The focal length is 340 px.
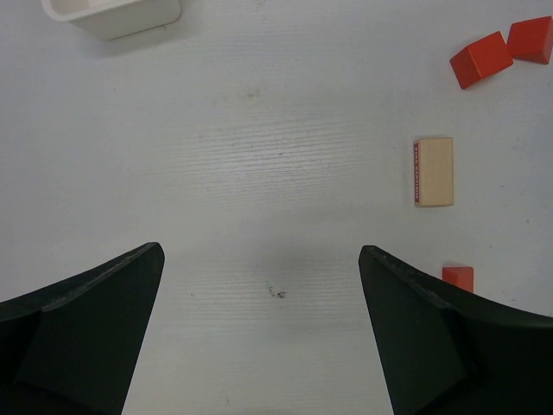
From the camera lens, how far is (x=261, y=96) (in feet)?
1.008

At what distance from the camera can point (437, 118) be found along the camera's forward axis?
299 millimetres

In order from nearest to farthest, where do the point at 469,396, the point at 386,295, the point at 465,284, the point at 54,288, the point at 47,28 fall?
the point at 469,396
the point at 54,288
the point at 386,295
the point at 465,284
the point at 47,28

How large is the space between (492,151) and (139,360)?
382 mm

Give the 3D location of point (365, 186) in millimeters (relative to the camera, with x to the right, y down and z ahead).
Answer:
(84, -24, 306)

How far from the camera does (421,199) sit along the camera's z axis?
0.292m

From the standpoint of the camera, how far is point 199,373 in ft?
1.062

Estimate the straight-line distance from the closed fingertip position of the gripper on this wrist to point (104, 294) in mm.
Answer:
68

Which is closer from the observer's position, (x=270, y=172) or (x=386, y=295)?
(x=386, y=295)

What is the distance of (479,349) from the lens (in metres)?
0.065

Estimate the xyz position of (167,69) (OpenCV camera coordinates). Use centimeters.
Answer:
(-9.8, -13.3, 31.1)

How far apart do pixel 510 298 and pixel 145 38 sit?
41.2cm

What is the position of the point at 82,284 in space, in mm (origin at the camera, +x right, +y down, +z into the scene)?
(-53, 20, 94)

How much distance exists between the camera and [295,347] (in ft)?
1.040

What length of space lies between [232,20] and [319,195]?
0.586 ft

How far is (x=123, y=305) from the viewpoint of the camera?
11.1cm

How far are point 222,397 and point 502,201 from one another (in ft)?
1.043

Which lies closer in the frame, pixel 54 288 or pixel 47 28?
pixel 54 288

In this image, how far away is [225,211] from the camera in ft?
1.031

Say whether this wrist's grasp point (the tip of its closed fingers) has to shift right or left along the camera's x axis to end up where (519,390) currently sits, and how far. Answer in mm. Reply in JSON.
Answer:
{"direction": "right", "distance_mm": 49}

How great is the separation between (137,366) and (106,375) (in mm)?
261

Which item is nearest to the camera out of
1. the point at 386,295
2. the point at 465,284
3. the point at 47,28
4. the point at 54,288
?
the point at 54,288

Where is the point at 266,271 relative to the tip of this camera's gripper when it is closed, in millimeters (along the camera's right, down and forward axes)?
(-1, 37, 165)

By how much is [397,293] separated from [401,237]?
8.40 inches

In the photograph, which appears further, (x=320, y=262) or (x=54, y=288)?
(x=320, y=262)

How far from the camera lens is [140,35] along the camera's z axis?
1.019 feet

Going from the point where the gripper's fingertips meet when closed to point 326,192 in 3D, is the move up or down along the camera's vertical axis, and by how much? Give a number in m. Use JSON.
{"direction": "up", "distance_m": 0.036}
